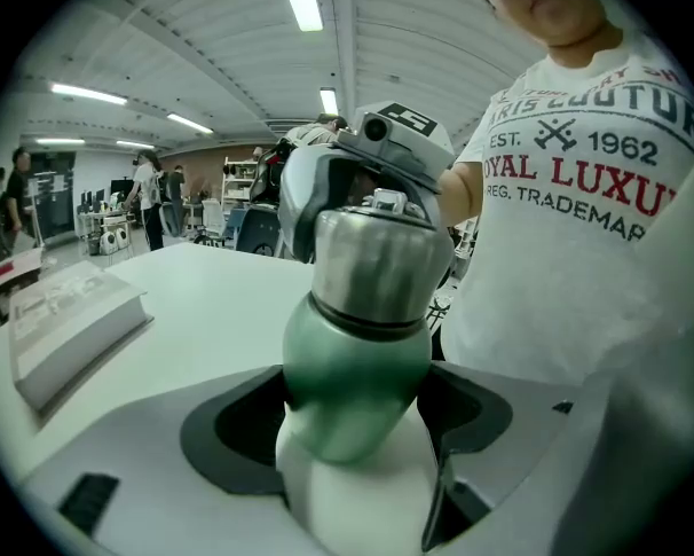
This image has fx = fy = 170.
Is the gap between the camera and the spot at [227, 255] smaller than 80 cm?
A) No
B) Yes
B
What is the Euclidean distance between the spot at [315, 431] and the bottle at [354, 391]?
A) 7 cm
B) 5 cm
B
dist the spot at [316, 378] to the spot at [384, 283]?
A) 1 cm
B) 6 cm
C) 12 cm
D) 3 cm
B
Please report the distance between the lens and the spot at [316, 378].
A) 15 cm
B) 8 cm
B
